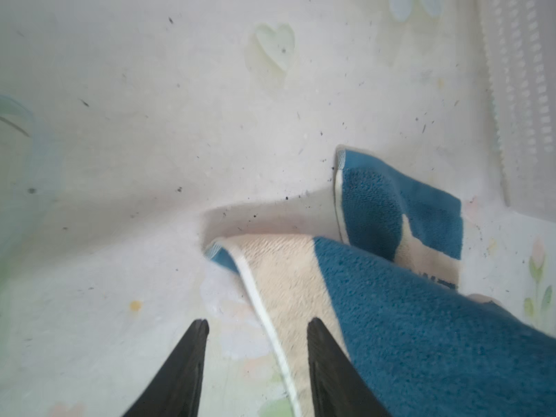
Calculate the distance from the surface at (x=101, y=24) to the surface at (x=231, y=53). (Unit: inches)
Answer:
3.0
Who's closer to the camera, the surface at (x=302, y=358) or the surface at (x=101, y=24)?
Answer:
surface at (x=101, y=24)
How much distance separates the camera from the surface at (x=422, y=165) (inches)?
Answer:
10.3
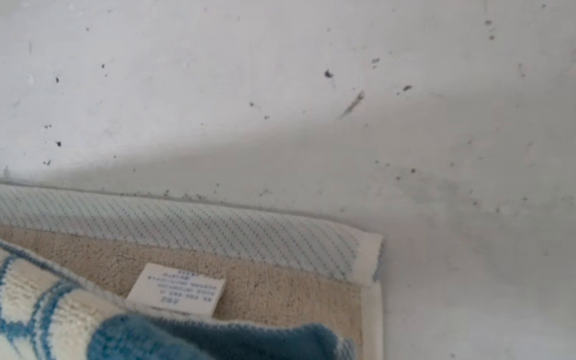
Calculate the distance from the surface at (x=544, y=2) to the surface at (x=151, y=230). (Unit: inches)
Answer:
6.1
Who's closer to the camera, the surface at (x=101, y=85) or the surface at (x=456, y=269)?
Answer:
surface at (x=456, y=269)
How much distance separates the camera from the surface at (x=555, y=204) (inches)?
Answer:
6.2
